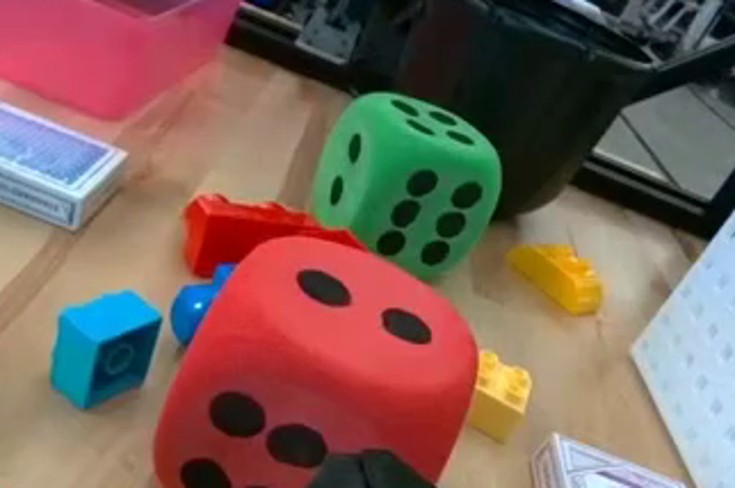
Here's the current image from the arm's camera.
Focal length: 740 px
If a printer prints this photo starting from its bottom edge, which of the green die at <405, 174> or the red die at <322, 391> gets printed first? The red die
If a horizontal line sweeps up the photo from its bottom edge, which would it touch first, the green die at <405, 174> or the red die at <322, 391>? The red die
